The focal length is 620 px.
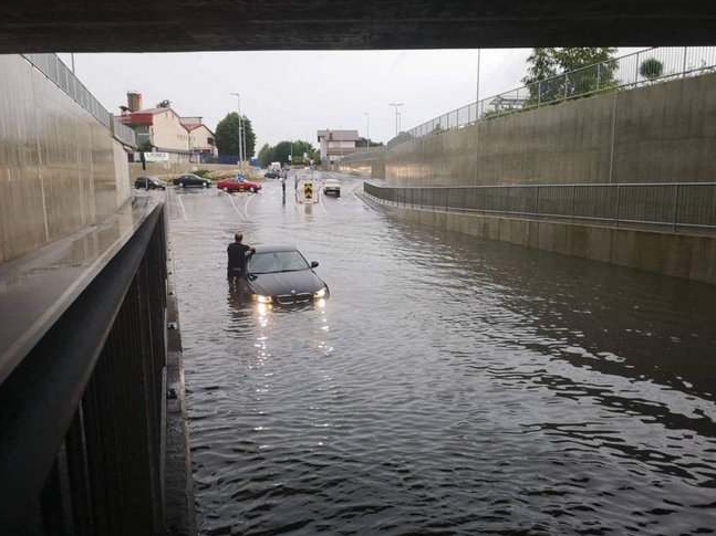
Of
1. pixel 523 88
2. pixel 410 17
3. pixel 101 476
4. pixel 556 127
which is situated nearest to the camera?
pixel 101 476

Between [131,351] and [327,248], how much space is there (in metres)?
21.2

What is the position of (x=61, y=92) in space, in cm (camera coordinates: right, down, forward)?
(-1034, -614, 2169)

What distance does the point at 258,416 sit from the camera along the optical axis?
729 cm

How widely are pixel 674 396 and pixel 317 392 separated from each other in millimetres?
4559

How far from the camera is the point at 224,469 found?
5988 millimetres

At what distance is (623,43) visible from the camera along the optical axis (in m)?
10.6

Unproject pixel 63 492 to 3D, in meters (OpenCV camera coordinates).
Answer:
(-0.57, 0.43, 1.20)

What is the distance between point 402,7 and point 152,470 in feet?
22.4

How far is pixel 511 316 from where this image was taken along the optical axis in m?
12.4

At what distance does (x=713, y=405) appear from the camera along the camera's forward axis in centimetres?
762

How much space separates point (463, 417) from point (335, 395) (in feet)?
5.49

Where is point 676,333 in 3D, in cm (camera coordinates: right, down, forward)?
(558, 114, 1095)

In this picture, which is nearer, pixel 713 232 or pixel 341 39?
pixel 341 39

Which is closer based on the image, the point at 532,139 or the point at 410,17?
the point at 410,17

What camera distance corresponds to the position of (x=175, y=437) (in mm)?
5266

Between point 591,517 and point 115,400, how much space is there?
14.6 feet

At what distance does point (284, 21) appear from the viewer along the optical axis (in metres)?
8.78

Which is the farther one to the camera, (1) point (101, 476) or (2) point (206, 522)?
(2) point (206, 522)

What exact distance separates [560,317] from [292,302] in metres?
5.37

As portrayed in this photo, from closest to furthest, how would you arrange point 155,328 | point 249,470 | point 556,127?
point 155,328, point 249,470, point 556,127

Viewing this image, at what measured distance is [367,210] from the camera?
44181 millimetres

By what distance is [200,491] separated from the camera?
557 centimetres
